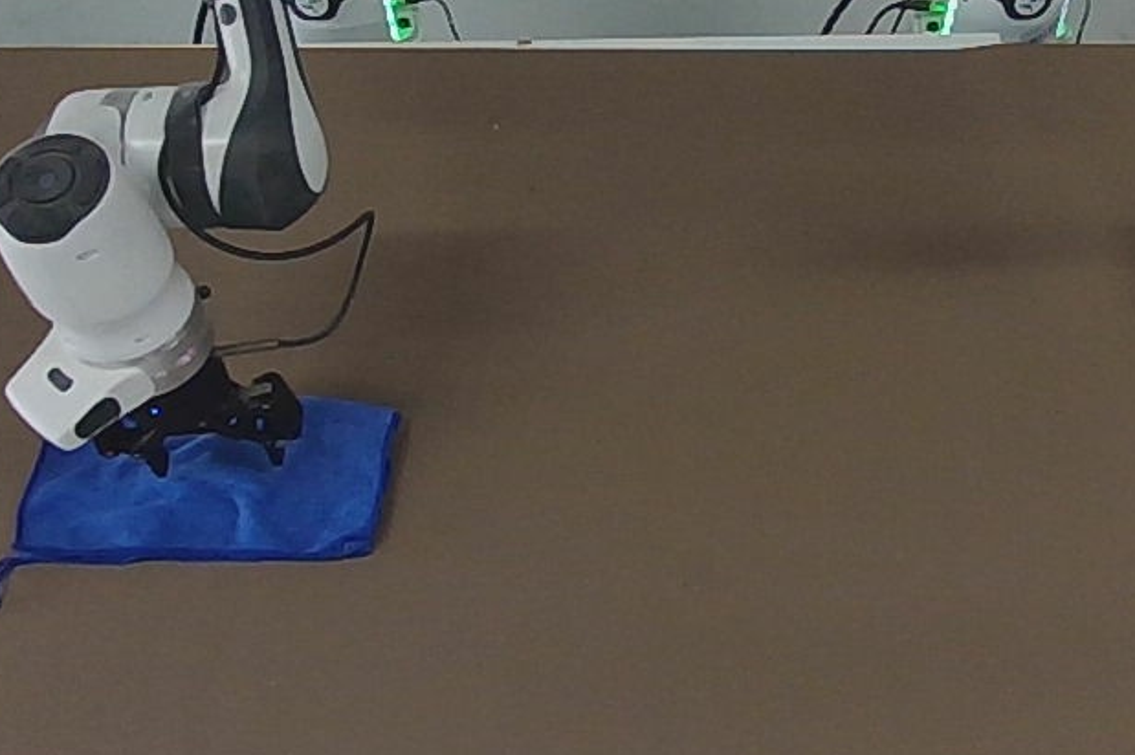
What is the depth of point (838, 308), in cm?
104.9
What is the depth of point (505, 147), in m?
1.162
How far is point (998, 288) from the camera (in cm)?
107.1
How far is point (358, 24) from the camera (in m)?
1.332
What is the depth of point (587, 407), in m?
0.986
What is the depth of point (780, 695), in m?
0.847
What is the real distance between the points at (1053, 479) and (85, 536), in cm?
79.5
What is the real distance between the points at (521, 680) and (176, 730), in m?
0.251
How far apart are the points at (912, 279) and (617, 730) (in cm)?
49.1
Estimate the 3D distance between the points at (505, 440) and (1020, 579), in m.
0.439
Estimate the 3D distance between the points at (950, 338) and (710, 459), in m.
0.256
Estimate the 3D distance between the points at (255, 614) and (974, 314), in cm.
67.0
